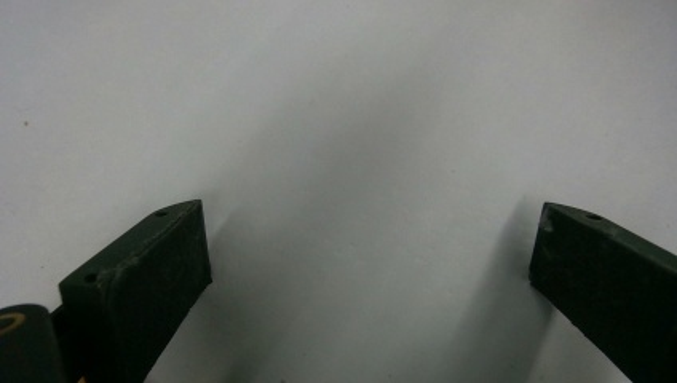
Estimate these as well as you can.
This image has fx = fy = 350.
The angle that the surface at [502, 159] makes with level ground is 0°.
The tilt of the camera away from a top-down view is 16°.
